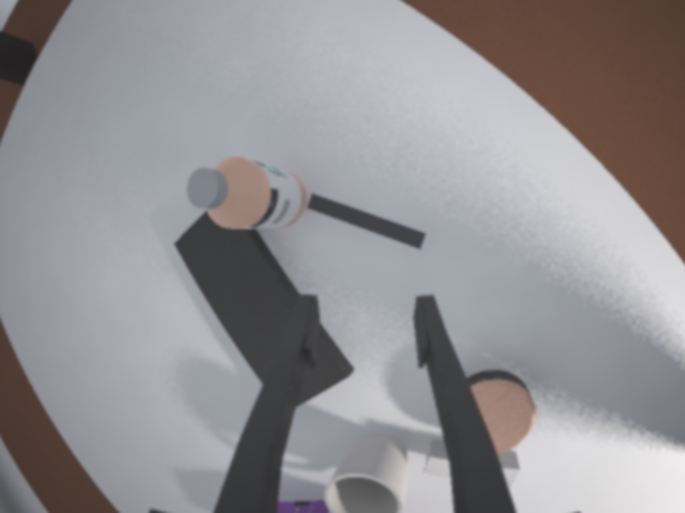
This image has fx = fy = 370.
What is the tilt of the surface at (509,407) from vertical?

Approximately 90 deg

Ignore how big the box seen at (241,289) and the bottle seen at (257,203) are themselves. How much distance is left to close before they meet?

Approximately 12 mm

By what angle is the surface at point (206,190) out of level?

Approximately 1 deg

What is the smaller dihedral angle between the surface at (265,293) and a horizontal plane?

Approximately 0 deg

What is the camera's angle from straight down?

Approximately 17 deg

